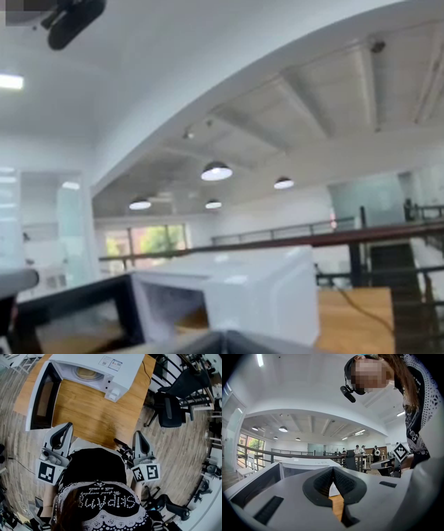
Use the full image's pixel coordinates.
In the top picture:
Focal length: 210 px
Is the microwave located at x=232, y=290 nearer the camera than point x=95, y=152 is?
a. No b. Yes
b
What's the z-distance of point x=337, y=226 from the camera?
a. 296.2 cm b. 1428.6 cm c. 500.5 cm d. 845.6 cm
c
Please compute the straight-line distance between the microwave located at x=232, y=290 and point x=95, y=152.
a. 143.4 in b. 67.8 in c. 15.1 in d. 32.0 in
a
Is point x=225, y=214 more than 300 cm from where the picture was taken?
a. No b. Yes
b
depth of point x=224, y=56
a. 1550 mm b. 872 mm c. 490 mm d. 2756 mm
a
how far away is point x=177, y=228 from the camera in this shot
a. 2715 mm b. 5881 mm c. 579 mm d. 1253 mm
b
